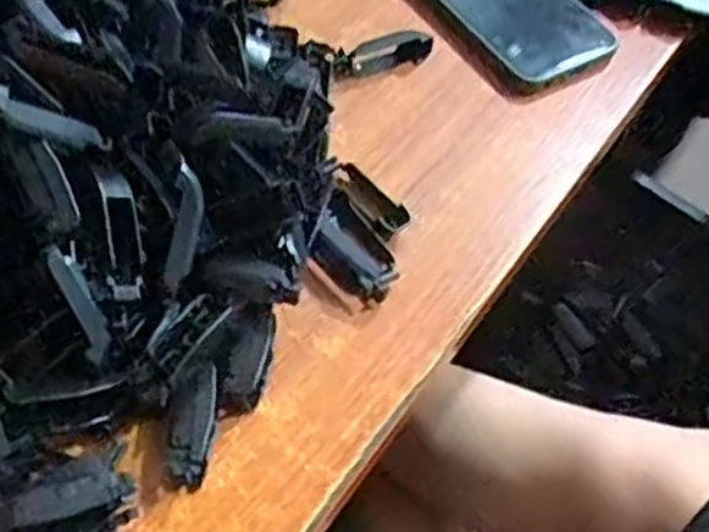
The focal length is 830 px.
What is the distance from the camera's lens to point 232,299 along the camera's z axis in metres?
0.342

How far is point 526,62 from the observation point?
0.482m

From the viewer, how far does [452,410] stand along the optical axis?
0.506 meters

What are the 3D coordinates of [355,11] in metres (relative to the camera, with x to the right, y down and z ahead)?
(0.001, -0.153, 0.502)

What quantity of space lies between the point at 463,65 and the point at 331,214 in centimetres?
14.8

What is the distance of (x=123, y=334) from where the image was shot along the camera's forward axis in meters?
0.325

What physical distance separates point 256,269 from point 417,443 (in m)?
0.221

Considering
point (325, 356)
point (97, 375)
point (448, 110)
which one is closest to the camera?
point (97, 375)

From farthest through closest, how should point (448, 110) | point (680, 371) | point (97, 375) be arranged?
point (680, 371) → point (448, 110) → point (97, 375)

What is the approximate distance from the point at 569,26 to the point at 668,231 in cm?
40.9

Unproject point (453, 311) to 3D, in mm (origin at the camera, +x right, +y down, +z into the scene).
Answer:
(45, 21, 385)

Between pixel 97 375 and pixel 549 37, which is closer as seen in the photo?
pixel 97 375

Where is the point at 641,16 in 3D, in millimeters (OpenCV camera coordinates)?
(175, -152, 514)

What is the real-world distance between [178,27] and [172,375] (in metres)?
0.166

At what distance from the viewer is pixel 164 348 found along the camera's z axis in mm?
329

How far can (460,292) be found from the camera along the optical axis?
1.286ft

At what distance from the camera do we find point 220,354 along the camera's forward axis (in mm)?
337

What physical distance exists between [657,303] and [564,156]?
1.374 ft

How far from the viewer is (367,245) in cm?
39.1

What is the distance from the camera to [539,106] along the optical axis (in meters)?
0.471

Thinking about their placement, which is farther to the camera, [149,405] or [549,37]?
[549,37]

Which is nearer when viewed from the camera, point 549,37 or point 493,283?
point 493,283

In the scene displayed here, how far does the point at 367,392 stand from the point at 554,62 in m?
0.236
